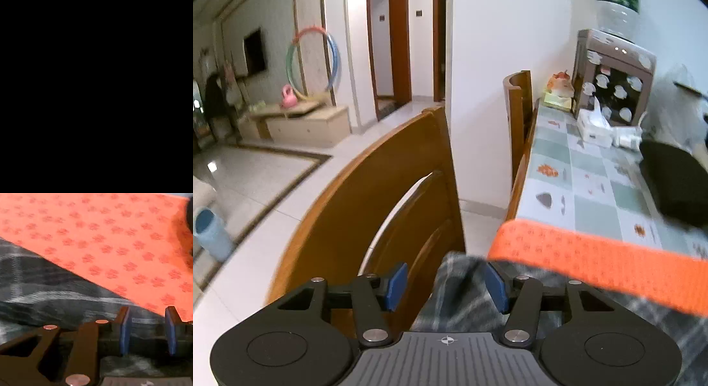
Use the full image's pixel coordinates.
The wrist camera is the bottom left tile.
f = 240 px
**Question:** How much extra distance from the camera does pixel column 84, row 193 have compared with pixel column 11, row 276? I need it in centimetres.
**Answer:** 8.4 cm

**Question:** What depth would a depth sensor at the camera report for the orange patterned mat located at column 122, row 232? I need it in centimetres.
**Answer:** 25.9 cm

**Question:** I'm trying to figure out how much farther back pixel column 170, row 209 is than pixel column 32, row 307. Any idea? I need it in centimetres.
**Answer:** 7.3 cm

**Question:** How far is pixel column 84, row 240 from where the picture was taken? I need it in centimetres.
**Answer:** 26.1 cm

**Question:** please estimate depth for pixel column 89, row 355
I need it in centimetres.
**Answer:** 7.6 cm

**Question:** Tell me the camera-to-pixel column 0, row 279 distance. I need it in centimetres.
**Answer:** 22.0 cm

